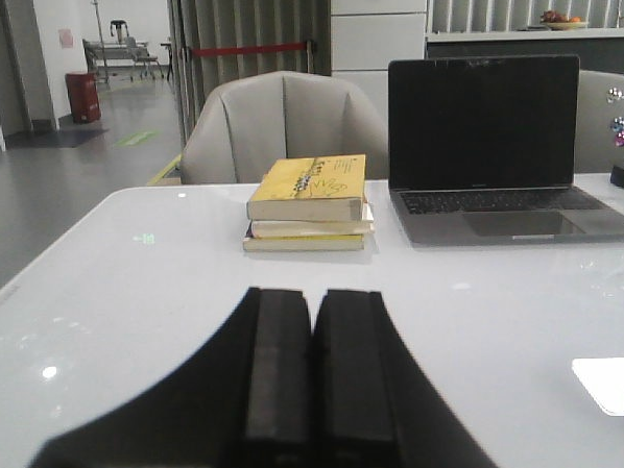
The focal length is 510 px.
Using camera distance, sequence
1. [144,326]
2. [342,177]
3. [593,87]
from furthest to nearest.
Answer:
[593,87] > [342,177] > [144,326]

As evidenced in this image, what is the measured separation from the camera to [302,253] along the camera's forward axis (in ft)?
2.107

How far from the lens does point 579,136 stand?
1.076m

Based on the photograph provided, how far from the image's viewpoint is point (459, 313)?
19.82 inches

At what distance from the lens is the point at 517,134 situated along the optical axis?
813mm

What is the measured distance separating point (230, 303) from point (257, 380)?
45.6 cm

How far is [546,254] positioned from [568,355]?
0.207m

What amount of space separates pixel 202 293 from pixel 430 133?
0.457 metres

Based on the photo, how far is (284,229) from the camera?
64.7 centimetres

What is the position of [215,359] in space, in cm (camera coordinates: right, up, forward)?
(-1.6, -2.1, 8.8)

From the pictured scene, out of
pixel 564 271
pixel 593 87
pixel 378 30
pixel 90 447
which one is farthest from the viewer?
pixel 378 30

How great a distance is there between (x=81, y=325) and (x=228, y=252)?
19.9 cm

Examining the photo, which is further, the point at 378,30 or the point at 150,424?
the point at 378,30

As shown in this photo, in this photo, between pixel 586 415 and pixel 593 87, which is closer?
pixel 586 415

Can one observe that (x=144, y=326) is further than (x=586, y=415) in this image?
Yes

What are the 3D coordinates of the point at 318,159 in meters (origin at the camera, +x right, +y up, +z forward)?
(0.011, 0.117, 0.802)

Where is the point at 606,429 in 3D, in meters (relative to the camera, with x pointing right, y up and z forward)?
(0.203, -0.135, 0.360)

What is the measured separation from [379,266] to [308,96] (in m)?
0.680

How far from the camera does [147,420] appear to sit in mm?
70

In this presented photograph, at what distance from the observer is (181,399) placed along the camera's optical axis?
76 mm

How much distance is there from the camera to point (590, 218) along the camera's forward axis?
0.697 meters

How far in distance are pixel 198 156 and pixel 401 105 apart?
465 mm

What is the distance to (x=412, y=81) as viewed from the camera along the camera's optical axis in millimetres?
789
